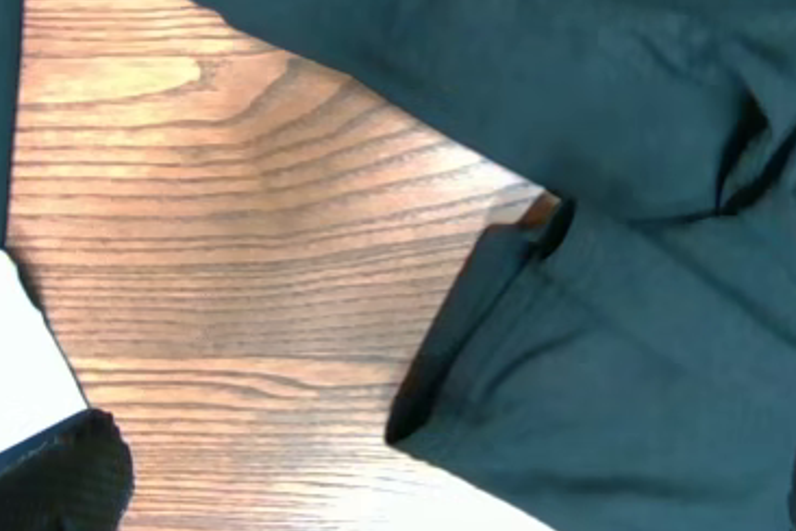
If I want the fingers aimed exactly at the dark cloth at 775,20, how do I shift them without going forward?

120 millimetres right, 15 millimetres up

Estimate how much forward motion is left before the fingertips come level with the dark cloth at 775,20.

201 millimetres

